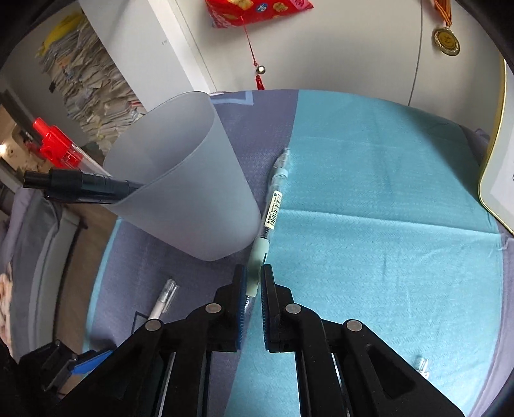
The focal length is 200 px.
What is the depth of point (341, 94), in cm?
20.3
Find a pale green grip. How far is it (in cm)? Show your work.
Pixel: (261, 245)
Edges: (247, 295), (263, 238)
Span in the image = √((263 - 247)² + (295 - 238)²) = 59 px
True span ≈ 4.1 cm
Depth = focal length × true span / span in the image = 200 × 4.1 / 59 = 13.9 cm
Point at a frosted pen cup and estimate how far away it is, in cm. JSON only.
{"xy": [195, 201], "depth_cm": 8.0}
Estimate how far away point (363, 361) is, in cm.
4.5
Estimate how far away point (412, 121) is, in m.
0.16
